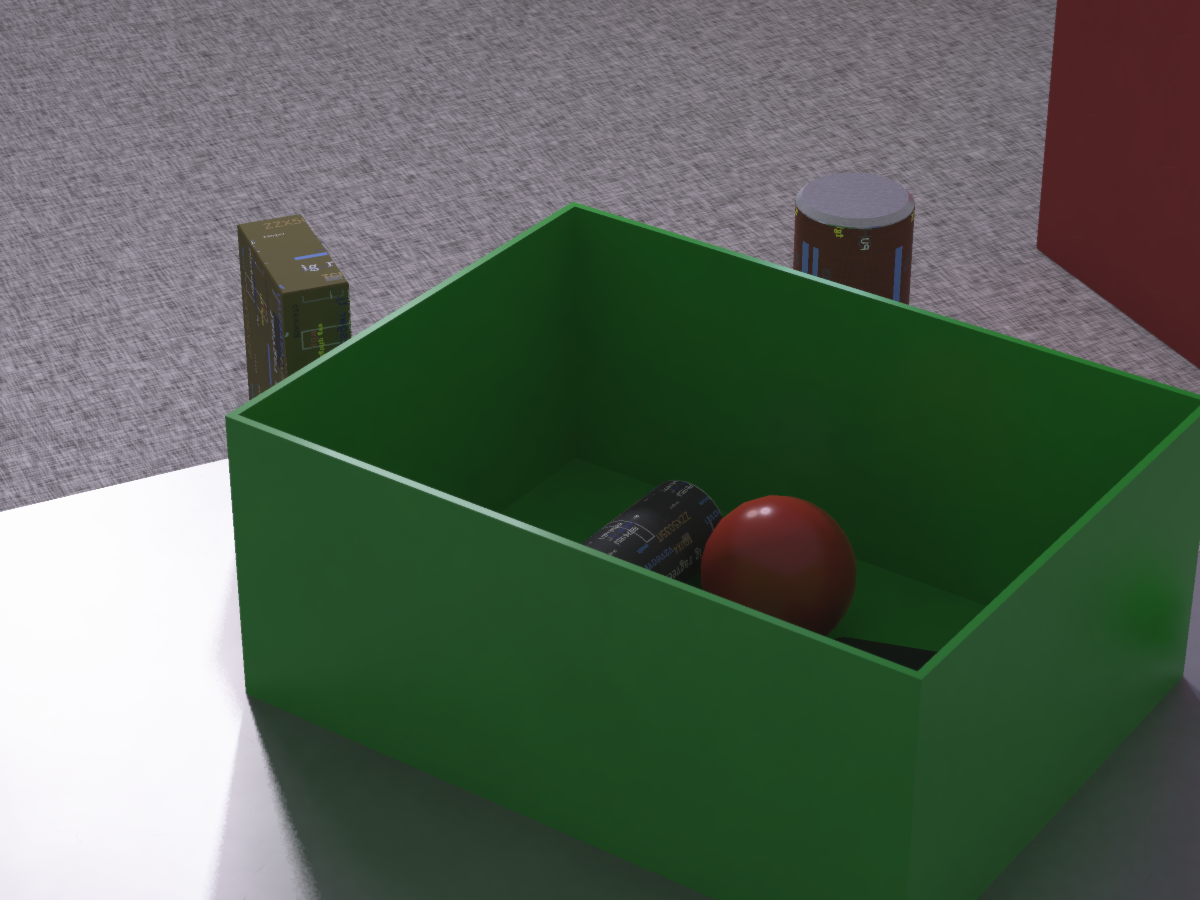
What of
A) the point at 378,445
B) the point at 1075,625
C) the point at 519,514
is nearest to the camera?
the point at 1075,625

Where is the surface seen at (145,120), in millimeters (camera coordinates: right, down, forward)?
(-663, -480, 4316)

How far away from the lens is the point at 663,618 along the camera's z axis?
1.362 m

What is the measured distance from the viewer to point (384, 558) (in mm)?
1458

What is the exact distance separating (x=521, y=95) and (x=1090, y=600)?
3043mm

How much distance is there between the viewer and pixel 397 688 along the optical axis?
149.4cm

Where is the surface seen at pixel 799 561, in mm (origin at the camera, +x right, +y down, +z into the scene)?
(104, 58, 1548)

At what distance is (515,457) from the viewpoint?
1716 millimetres

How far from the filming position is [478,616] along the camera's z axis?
143.6 cm

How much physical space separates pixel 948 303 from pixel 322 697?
7.832 feet

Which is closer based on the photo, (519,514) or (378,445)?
(378,445)

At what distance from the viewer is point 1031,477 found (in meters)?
1.580

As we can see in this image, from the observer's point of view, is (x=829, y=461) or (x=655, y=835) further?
(x=829, y=461)

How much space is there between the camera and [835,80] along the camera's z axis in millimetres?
4440

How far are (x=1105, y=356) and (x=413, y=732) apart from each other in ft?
7.646

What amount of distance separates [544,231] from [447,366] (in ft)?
0.336

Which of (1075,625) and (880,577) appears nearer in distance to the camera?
(1075,625)

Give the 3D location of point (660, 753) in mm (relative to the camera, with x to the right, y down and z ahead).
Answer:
(29, 144, 1401)

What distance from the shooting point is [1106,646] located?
4.819 feet

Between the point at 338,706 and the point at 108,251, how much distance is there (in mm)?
2511

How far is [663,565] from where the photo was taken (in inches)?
63.03

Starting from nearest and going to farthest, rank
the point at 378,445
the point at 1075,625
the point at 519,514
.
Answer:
the point at 1075,625, the point at 378,445, the point at 519,514

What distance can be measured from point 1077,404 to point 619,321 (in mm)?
293
